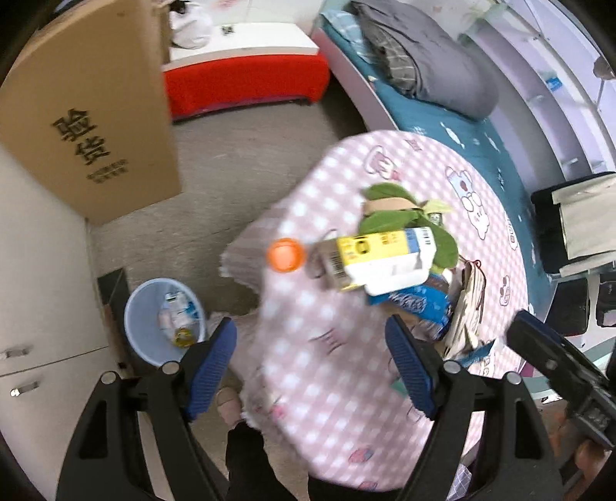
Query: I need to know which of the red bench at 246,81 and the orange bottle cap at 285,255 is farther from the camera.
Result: the red bench
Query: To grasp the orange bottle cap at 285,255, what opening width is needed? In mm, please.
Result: 35 mm
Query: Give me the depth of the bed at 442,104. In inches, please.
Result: 32.6 in
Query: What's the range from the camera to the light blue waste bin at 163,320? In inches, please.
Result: 27.0 in
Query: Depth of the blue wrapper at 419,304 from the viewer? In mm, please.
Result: 210 mm
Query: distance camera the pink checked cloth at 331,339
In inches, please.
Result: 8.3 in
